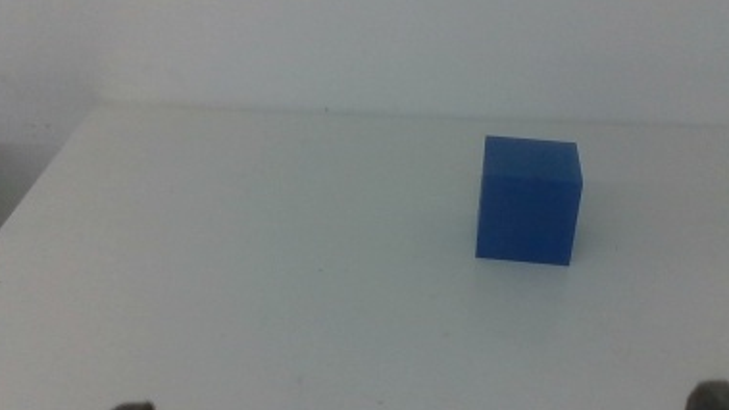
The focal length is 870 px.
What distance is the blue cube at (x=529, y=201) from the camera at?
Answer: 17.3 inches
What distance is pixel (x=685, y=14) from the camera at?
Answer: 23.4 inches
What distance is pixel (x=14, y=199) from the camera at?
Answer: 27.6 inches
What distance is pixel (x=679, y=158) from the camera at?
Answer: 22.9 inches
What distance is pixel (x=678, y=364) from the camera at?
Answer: 15.3 inches
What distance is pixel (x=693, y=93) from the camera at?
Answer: 24.4 inches
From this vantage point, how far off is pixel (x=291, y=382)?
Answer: 15.0 inches
